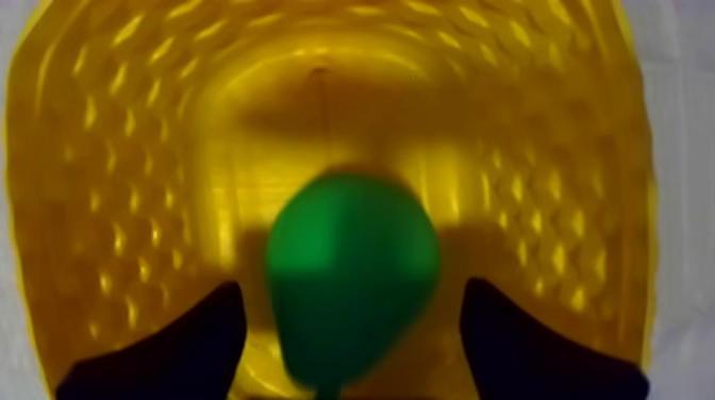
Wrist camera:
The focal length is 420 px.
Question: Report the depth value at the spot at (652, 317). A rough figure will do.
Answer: roughly 20 centimetres

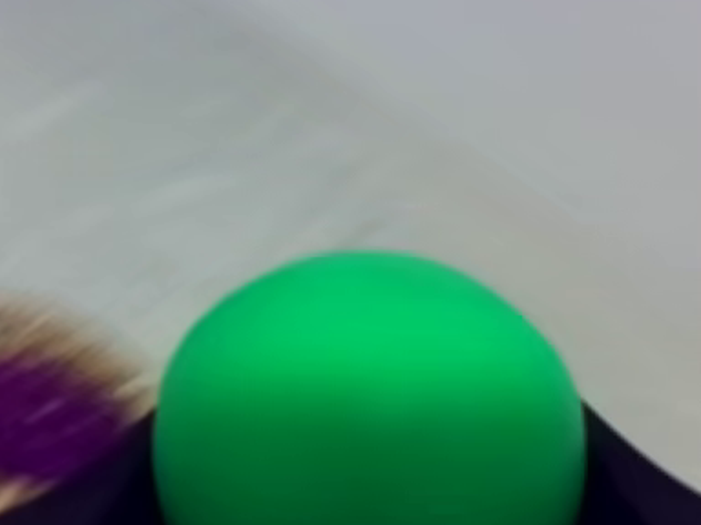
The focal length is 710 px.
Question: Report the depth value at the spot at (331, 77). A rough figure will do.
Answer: roughly 51 centimetres

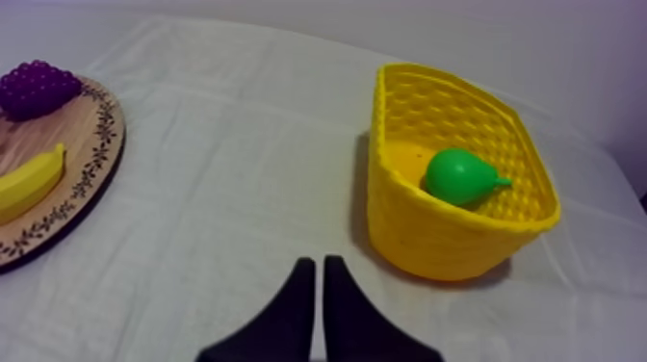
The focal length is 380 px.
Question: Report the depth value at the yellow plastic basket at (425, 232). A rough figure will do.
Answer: roughly 27 centimetres

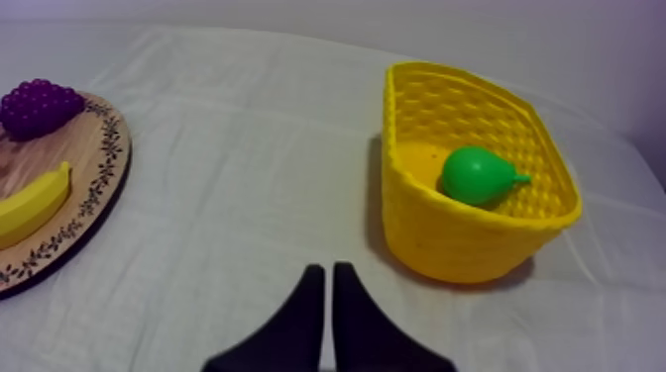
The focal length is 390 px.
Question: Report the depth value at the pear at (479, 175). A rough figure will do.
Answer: roughly 36 centimetres

